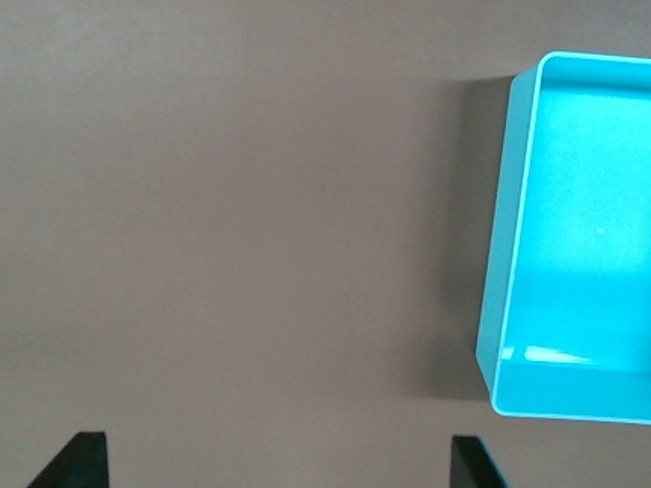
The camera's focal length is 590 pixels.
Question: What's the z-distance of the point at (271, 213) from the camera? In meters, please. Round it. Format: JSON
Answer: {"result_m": 0.60}

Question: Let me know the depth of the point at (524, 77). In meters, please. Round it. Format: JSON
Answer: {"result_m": 0.52}

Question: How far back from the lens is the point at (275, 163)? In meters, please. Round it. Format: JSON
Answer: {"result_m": 0.59}

